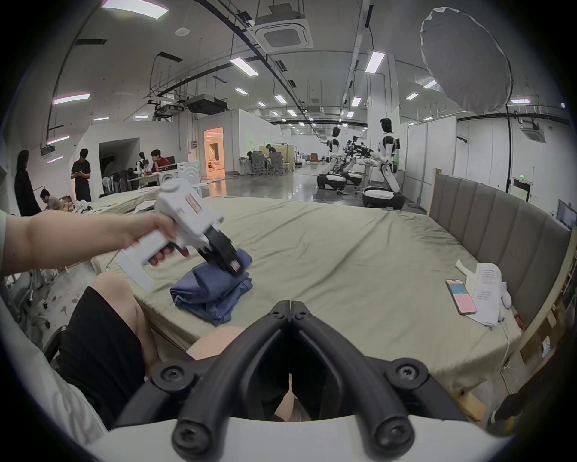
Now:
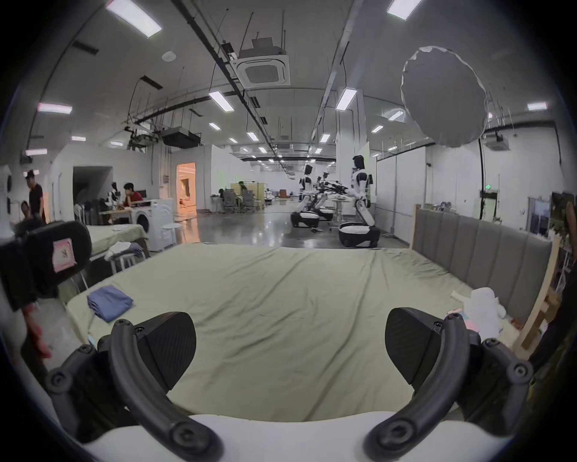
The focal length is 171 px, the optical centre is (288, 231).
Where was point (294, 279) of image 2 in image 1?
[296, 225]
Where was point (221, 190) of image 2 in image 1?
[249, 153]
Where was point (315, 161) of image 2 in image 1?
[347, 125]
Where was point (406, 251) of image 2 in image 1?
[421, 217]
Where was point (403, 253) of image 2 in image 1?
[417, 218]
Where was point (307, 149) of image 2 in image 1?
[339, 113]
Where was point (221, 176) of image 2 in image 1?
[249, 139]
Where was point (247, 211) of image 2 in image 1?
[275, 172]
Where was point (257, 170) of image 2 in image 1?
[288, 133]
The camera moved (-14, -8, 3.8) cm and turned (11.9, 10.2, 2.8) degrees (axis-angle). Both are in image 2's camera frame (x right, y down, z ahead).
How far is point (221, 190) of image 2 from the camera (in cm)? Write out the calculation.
In image 1: (249, 153)
Lens distortion: too large to triangulate
Depth by eye ≈ 695.3 cm
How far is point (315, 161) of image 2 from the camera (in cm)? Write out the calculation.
In image 1: (347, 125)
Lens distortion: too large to triangulate
Depth by eye ≈ 842.7 cm
